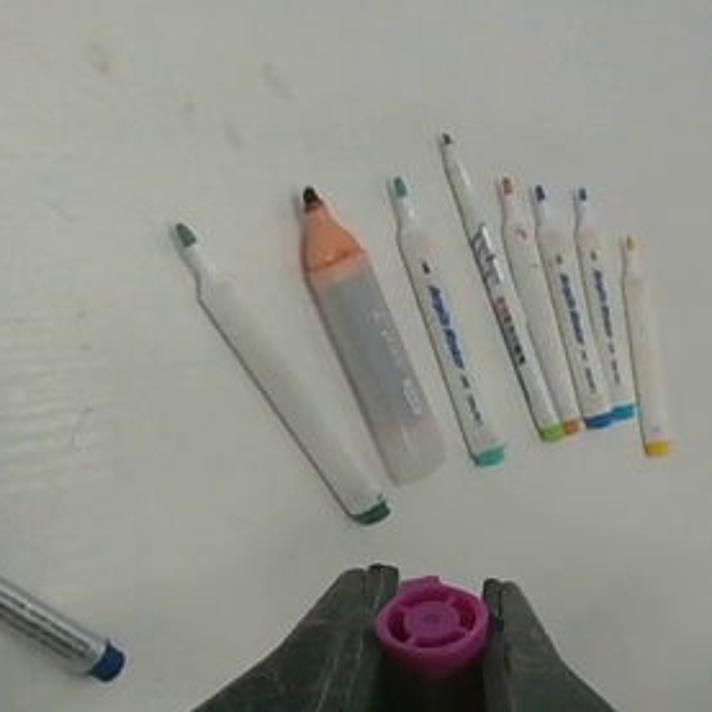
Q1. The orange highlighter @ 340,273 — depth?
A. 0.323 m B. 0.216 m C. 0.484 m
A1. A. 0.323 m

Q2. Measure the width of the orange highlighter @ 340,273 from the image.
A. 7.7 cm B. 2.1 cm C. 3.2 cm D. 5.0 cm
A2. B. 2.1 cm

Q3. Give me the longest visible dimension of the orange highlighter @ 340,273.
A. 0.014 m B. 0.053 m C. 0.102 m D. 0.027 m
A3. C. 0.102 m

